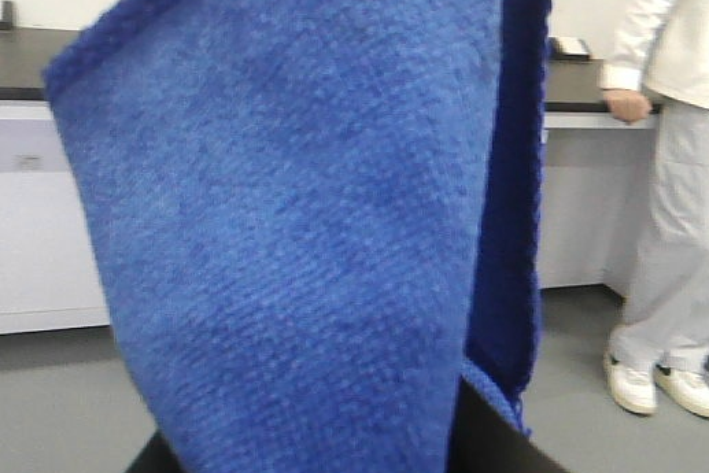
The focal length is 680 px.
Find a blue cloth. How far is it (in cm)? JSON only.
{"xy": [318, 214], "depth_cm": 7.9}
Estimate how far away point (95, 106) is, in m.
0.096
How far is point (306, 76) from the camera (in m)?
0.081
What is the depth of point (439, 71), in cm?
8.0
